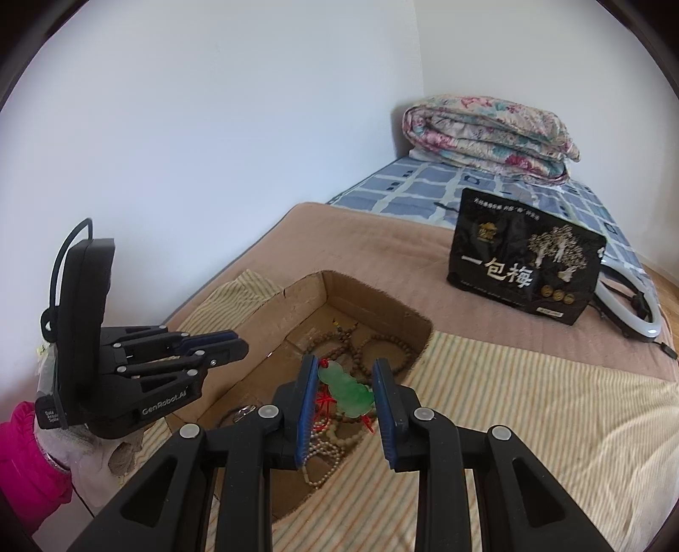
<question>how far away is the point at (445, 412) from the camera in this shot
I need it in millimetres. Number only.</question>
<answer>239</answer>
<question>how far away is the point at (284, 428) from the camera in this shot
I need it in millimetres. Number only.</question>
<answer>71</answer>
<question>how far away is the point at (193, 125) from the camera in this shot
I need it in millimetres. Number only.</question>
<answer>316</answer>
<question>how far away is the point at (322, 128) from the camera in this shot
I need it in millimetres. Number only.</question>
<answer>587</answer>
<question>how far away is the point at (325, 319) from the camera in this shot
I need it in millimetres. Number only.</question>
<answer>342</answer>
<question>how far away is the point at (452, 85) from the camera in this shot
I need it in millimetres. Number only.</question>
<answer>979</answer>
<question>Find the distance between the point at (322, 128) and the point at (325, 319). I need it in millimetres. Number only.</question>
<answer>530</answer>
